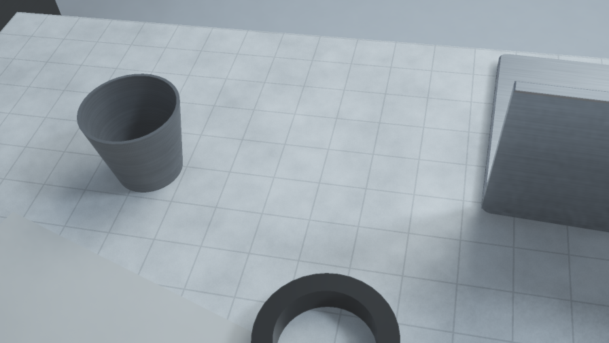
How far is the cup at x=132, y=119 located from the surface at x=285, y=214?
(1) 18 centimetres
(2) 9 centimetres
(1) 18 centimetres
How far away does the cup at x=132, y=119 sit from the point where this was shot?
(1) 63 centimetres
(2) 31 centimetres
(1) 63 centimetres
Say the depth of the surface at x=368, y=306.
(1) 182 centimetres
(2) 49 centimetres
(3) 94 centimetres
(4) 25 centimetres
(2) 49 centimetres
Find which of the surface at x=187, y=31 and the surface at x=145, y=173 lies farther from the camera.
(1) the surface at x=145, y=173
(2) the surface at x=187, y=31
(2) the surface at x=187, y=31
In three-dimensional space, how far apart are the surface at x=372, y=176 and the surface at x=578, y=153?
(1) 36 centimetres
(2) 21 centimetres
(2) 21 centimetres
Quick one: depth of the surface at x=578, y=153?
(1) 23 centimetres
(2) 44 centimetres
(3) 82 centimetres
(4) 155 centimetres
(2) 44 centimetres
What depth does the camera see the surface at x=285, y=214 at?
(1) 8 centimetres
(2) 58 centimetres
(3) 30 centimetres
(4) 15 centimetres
(2) 58 centimetres
